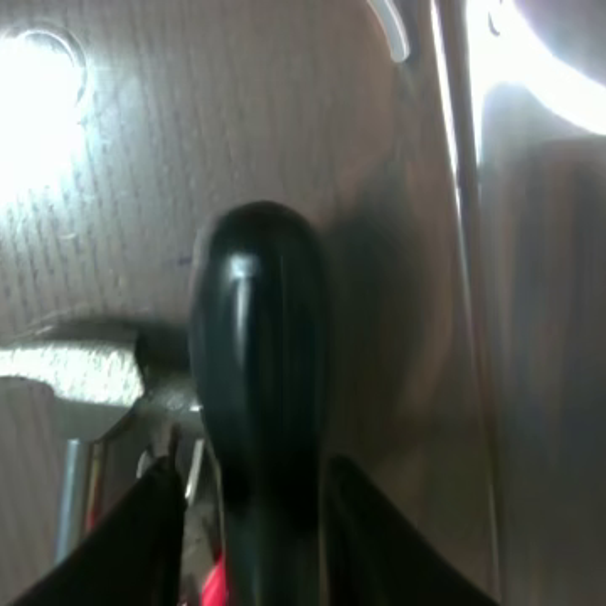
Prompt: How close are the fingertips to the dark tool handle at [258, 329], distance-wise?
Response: 1.4 inches

